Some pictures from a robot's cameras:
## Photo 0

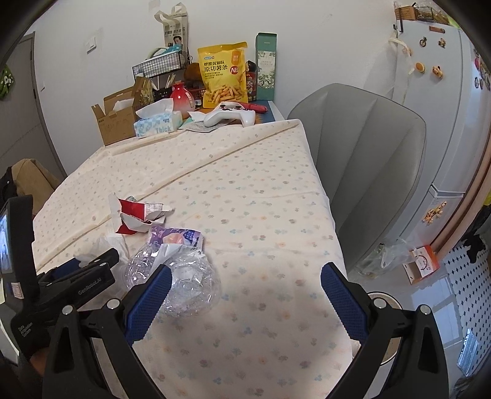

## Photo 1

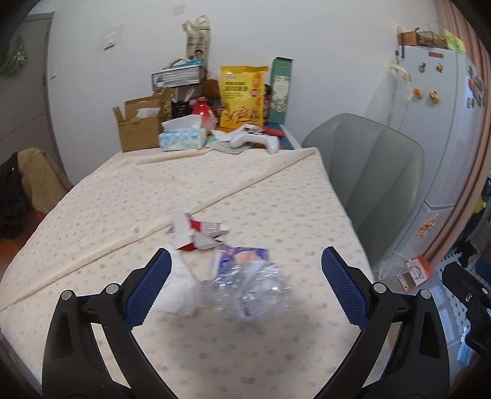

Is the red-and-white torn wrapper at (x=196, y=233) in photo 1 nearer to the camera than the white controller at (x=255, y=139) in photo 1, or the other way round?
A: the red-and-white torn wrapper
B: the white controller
A: the red-and-white torn wrapper
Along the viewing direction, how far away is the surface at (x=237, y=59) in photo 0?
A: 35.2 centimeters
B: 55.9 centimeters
B: 55.9 centimeters
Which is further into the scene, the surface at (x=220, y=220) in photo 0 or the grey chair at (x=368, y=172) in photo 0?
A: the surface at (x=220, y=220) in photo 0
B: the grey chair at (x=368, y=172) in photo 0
B: the grey chair at (x=368, y=172) in photo 0
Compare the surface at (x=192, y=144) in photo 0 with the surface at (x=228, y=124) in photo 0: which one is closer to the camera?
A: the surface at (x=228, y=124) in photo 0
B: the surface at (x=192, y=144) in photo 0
B: the surface at (x=192, y=144) in photo 0
